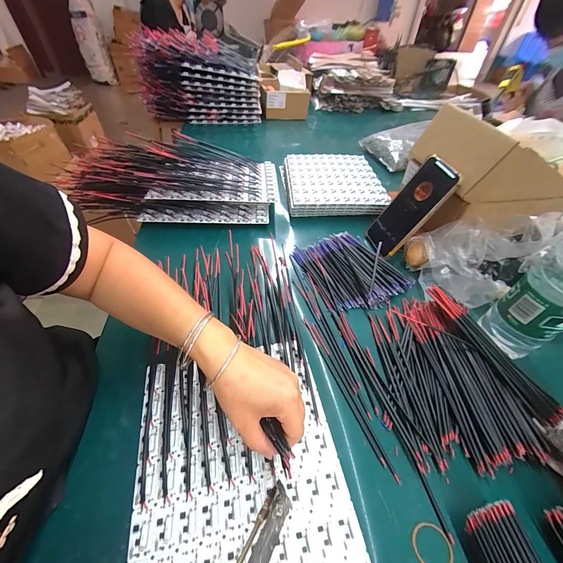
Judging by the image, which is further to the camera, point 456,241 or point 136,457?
point 456,241

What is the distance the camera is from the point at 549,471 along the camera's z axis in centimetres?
27.6

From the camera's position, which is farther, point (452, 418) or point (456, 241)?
point (456, 241)

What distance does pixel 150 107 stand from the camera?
2.845 feet

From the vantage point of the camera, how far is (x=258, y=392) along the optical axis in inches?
9.18

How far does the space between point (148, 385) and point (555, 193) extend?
24.53 inches

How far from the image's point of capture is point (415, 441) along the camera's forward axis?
284 millimetres

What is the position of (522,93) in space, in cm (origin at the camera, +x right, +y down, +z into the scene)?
(82.6, -64.4, 93.8)

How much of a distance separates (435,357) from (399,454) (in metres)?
0.13

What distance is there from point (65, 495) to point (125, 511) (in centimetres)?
5.8

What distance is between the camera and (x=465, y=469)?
27.6 cm

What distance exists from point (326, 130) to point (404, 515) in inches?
41.88

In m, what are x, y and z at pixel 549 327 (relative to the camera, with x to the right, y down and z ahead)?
(0.292, 0.050, 0.296)

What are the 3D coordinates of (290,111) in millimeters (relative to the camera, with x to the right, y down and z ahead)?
(31, -576, 918)

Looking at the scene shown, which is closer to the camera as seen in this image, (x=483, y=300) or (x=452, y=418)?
(x=452, y=418)

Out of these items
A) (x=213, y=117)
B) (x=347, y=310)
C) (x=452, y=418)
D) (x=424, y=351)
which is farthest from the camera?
(x=213, y=117)

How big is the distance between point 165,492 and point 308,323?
0.801 ft

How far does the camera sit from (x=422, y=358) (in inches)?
13.84

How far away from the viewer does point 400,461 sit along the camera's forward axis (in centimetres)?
27.9

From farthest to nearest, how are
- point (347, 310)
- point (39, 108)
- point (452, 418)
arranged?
point (39, 108)
point (347, 310)
point (452, 418)

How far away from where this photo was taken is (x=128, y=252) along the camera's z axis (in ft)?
0.97

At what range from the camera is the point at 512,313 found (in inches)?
12.52

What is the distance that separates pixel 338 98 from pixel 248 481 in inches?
46.72
